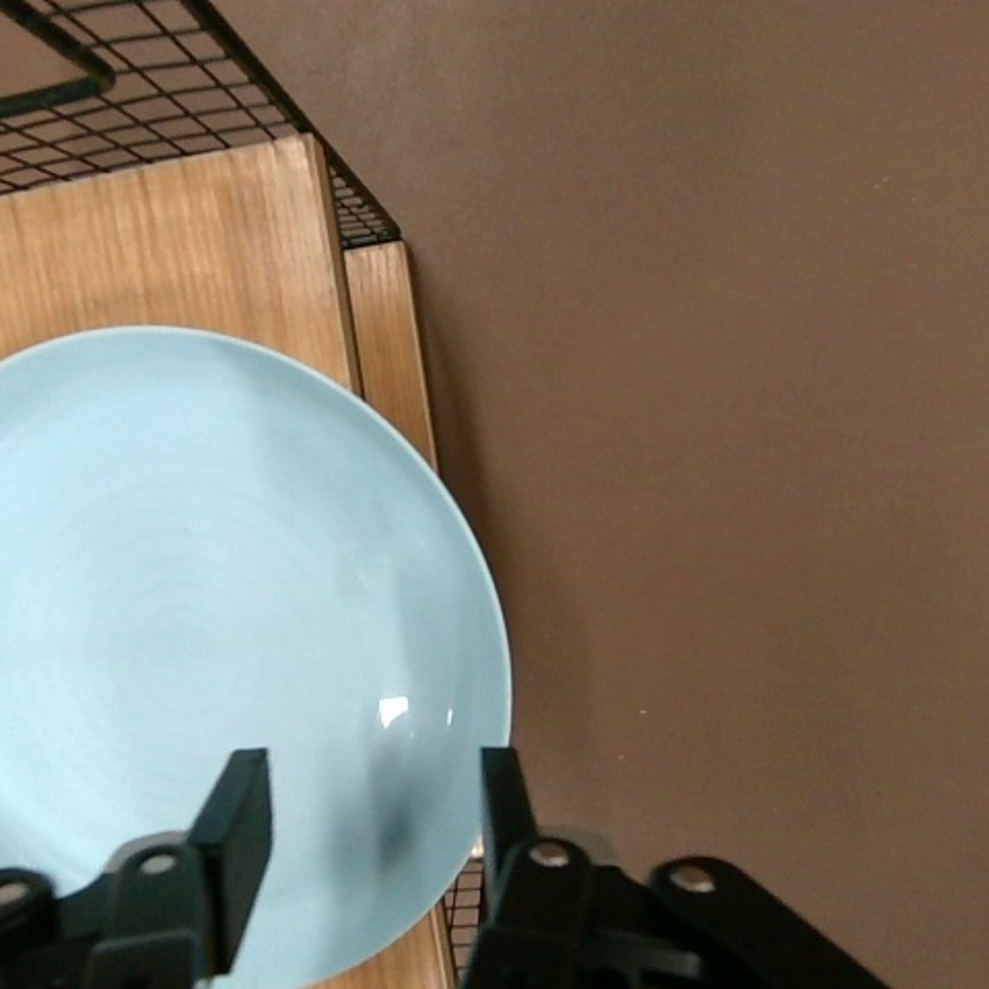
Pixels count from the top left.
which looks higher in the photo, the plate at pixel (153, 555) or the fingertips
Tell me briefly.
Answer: The plate at pixel (153, 555) is higher in the photo.
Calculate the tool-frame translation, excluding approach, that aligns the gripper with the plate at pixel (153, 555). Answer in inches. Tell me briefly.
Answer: It's 2.4 in left and 1.5 in up.
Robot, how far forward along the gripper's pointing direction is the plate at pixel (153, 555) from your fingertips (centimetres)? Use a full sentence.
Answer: The axial distance from the jaws to the plate at pixel (153, 555) is 5.5 cm.
